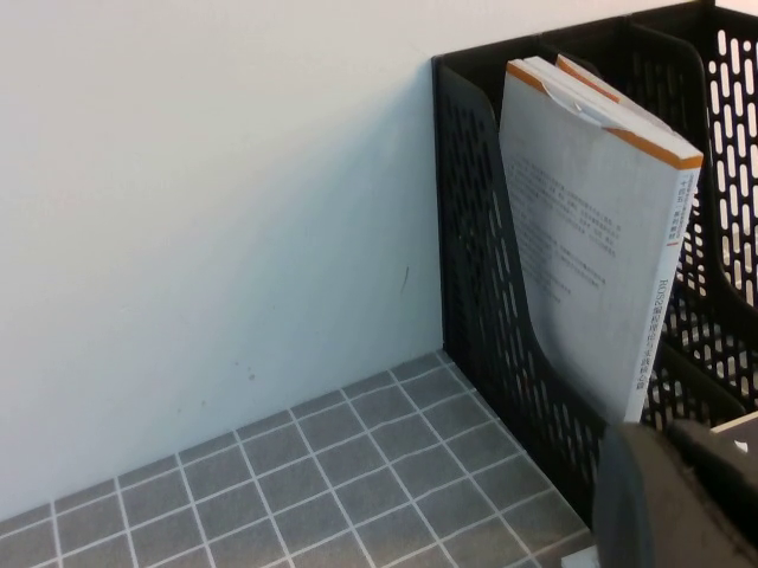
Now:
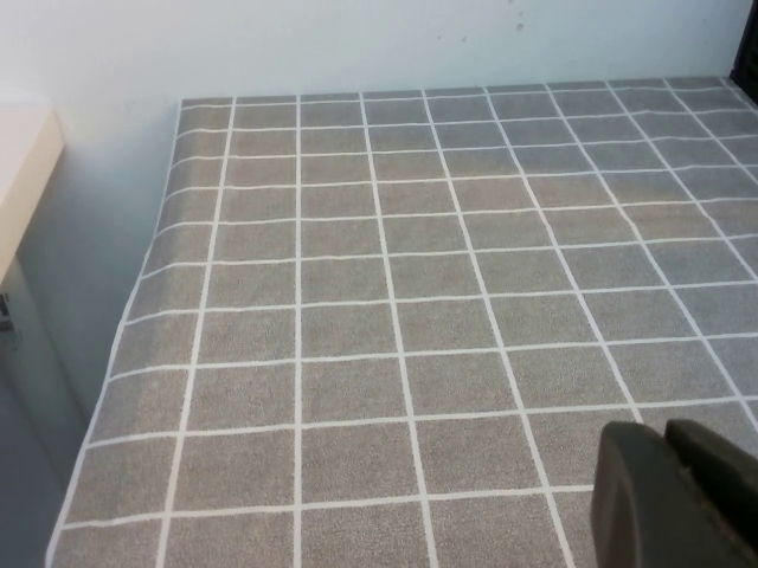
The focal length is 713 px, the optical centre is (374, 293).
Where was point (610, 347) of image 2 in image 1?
out of view
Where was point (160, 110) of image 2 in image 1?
out of view
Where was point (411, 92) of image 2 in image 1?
[166, 461]
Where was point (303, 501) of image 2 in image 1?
out of view
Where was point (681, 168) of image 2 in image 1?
[421, 497]
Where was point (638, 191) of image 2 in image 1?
[391, 542]
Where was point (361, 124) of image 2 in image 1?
[122, 529]
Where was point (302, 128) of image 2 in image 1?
[61, 555]
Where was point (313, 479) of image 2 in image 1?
out of view
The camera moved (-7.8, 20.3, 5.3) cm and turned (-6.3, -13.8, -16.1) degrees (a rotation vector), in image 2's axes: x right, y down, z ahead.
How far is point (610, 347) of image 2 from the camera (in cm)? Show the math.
In image 1: out of view, so can't triangulate
Estimated depth: about 36.1 cm
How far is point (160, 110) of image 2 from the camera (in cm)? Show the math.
In image 1: out of view, so can't triangulate
Estimated depth: about 57.2 cm
